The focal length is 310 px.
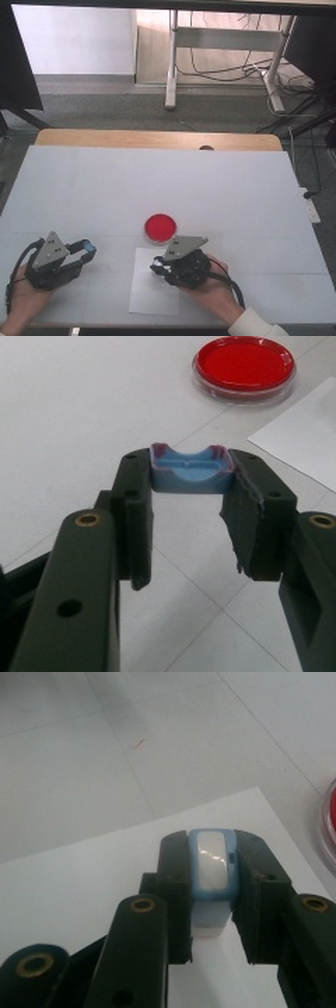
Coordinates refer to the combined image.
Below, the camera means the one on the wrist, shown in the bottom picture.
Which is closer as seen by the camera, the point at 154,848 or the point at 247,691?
the point at 154,848

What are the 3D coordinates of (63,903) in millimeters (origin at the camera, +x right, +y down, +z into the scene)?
(-47, 29, 139)

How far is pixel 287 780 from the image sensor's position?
174 millimetres

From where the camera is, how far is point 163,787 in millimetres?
173

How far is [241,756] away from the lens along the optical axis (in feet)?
0.603

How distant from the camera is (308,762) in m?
0.181

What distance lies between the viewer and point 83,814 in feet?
0.539

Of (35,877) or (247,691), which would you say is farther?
(247,691)

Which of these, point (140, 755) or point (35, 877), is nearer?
point (35, 877)

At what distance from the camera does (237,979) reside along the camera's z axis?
0.399 feet

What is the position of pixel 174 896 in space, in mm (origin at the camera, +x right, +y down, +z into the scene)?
(1, 13, 67)

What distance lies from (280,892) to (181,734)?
153 millimetres

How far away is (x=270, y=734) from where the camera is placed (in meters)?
0.194

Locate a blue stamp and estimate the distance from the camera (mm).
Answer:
(212, 873), 77 mm

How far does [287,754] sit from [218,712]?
5.6 cm

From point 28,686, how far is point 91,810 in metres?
0.123

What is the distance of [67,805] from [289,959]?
138 millimetres

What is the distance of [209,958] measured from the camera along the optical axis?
126mm
